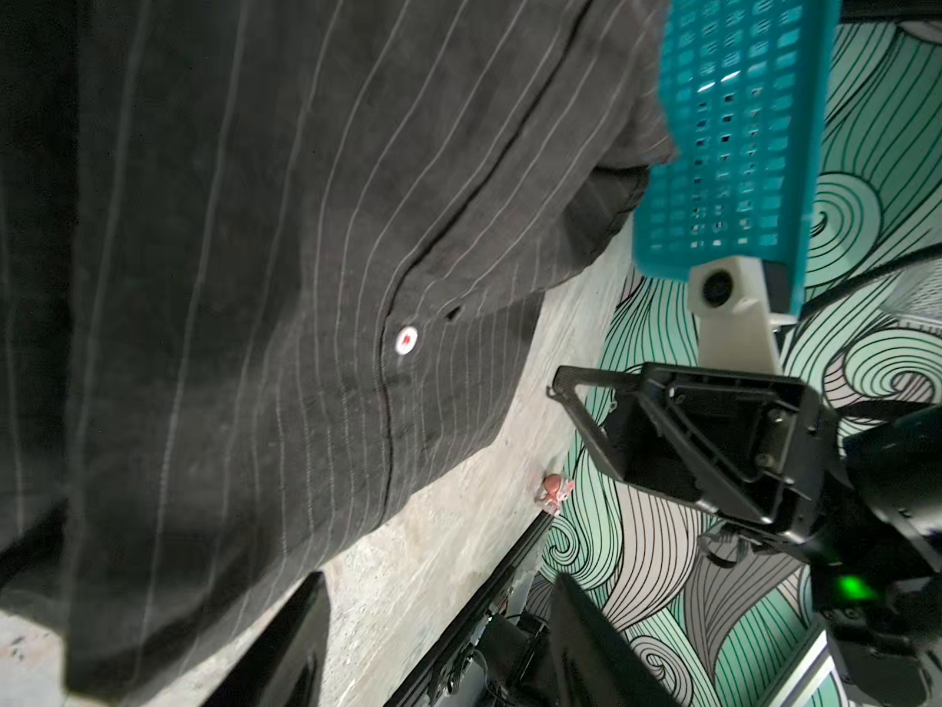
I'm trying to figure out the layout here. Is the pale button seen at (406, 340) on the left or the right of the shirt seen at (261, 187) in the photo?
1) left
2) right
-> 2
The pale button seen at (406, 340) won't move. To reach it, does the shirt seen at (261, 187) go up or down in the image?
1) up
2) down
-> 2
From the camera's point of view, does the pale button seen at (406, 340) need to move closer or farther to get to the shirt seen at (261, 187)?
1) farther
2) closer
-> 2
